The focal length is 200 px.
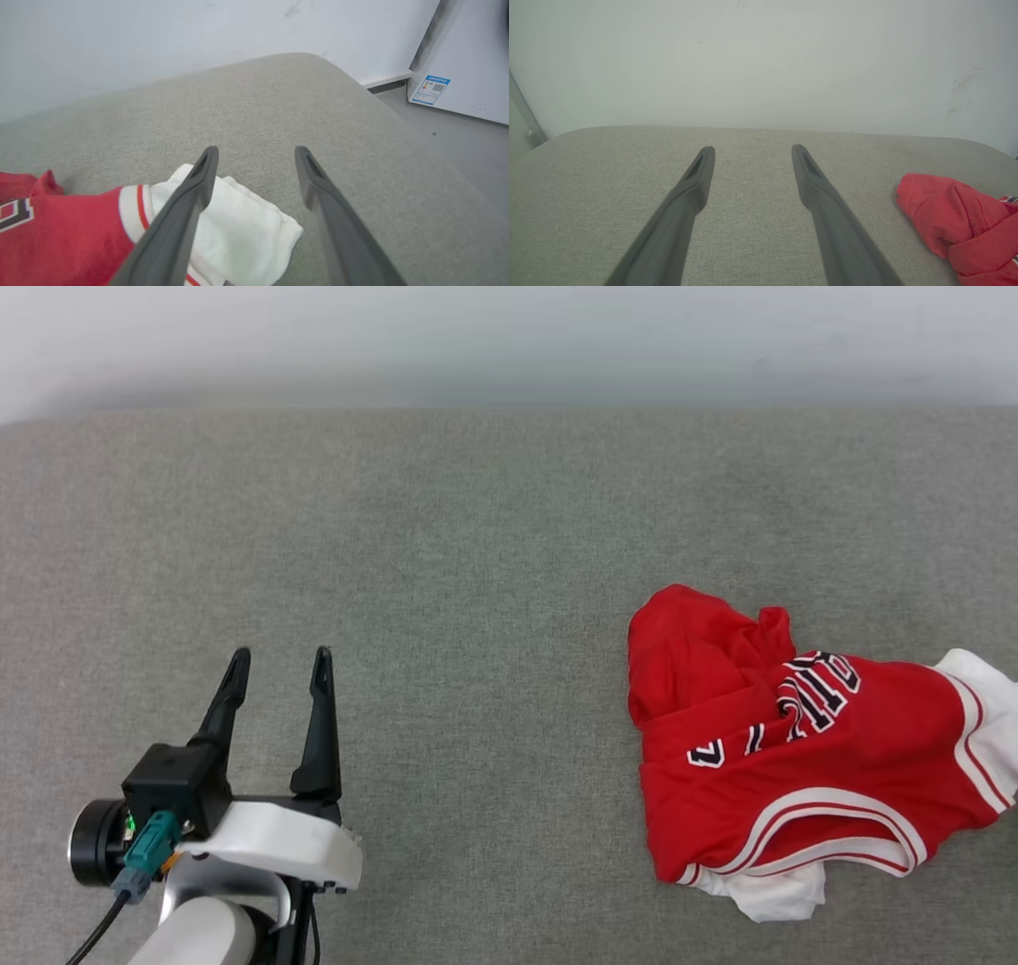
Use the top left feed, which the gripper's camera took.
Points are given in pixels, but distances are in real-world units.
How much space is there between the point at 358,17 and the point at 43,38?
31.58 inches

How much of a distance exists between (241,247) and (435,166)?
0.209 m

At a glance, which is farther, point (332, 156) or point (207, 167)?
point (332, 156)

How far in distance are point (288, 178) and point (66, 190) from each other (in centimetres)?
23.4

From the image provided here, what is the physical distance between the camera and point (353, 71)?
27.53 inches

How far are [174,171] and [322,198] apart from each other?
169 millimetres

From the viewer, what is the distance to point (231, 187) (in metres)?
0.173

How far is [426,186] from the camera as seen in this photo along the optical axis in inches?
6.97

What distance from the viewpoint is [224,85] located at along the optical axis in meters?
0.317

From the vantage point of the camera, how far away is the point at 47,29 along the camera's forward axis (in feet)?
1.270

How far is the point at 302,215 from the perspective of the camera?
16.5 centimetres

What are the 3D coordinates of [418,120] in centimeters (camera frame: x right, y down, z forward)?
(63.4, -8.0, 73.2)

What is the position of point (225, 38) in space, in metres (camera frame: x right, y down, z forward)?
(-0.073, -0.269, 0.505)

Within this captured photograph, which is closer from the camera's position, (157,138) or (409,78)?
(157,138)

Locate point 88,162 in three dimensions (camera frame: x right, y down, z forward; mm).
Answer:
(-196, 26, 223)

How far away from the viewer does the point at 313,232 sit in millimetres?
156

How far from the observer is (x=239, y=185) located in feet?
0.601

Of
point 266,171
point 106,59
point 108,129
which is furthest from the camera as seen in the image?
point 106,59

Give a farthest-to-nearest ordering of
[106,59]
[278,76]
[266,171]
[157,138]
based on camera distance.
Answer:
[106,59] → [278,76] → [157,138] → [266,171]

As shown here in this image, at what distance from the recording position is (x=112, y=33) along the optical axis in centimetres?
43.0

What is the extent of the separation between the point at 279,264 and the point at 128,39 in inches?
21.64

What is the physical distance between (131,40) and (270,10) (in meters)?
0.348

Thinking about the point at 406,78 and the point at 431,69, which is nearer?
the point at 431,69
